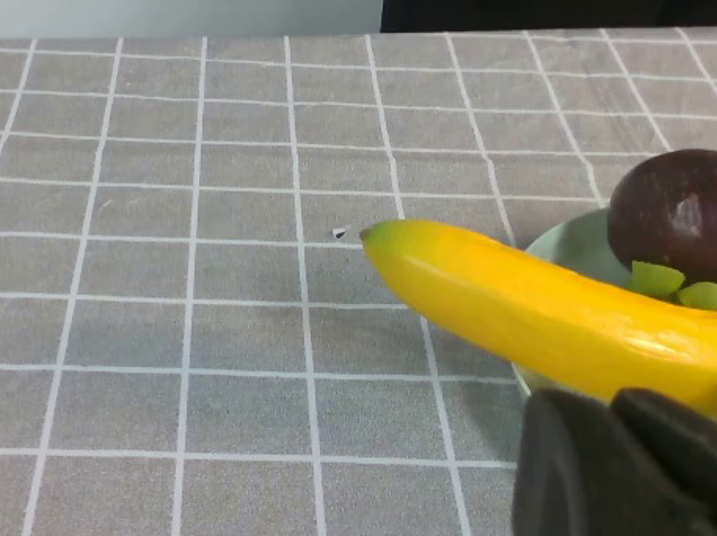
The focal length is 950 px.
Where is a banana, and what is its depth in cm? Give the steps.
Location: (524, 318)
Edge pixels: (537, 372), (568, 270)
Size in pixels = √((568 - 537)² + (372 - 270)²) = 107 px
Real size ≈ 3.8 cm
Distance = focal length · real size / size in pixels = 950 · 3.8 / 107 = 33.7 cm
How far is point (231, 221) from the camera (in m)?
0.434
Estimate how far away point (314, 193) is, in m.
0.453
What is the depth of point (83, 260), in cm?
40.9
